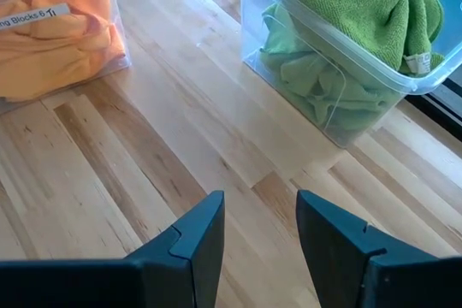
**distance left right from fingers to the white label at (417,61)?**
Right by 17.2 centimeters.

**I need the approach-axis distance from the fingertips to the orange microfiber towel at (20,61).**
~24.9 centimeters.

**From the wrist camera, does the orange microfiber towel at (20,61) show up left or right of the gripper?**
Left.

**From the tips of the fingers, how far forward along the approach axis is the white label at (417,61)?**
~20.1 centimeters.

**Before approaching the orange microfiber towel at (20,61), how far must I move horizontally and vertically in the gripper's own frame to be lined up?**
Left by 27.0 centimeters, up by 4.5 centimeters.

